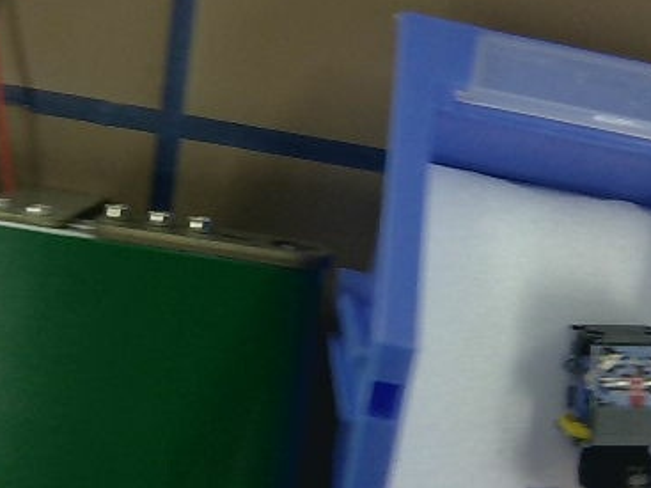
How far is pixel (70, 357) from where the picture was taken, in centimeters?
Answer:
It's roughly 28.1 cm from the lens.
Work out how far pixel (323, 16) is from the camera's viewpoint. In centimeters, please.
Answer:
About 33.3 cm.
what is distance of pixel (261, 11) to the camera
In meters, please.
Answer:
Depth: 0.331 m.
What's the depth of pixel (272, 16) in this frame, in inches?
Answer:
Somewhere near 13.1 in.
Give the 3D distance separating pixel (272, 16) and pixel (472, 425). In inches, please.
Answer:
Around 7.2 in, point to point.
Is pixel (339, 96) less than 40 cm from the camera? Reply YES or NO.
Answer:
YES
